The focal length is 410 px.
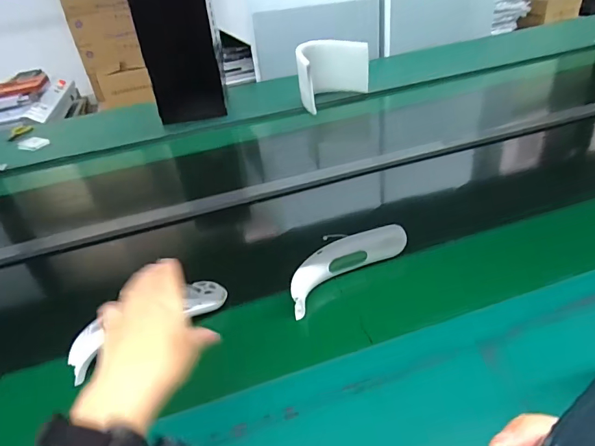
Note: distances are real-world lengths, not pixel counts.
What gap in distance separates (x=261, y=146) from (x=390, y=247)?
4.333 ft

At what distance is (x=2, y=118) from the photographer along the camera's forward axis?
1.537 meters

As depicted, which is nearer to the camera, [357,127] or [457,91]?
[357,127]

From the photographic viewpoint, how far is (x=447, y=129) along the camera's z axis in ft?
6.177

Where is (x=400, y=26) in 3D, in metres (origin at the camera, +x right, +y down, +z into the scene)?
(0.429, -0.819, 1.702)

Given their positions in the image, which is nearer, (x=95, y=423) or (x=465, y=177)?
(x=95, y=423)

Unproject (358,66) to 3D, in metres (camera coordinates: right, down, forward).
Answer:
(0.171, -0.439, 1.145)

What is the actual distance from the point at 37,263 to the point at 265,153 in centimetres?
96.7

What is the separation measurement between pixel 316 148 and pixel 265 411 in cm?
85.9

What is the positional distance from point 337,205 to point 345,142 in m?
0.660

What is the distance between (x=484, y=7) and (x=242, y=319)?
5.263 feet

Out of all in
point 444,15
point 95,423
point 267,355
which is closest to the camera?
point 95,423

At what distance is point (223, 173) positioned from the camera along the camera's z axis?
1244 millimetres

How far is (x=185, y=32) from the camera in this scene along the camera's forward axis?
1053 mm

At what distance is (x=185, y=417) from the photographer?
405 millimetres

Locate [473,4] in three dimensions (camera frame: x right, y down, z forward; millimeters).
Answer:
(678, -841, 1572)

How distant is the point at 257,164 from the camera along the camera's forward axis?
75.38 inches

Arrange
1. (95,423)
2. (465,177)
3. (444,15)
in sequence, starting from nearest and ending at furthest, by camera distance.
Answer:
(95,423)
(444,15)
(465,177)

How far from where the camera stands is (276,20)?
1371 mm

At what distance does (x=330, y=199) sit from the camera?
71.68 inches

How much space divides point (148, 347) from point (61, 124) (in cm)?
128.4

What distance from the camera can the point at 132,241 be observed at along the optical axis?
1317mm

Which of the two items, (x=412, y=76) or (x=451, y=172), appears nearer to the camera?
(x=412, y=76)
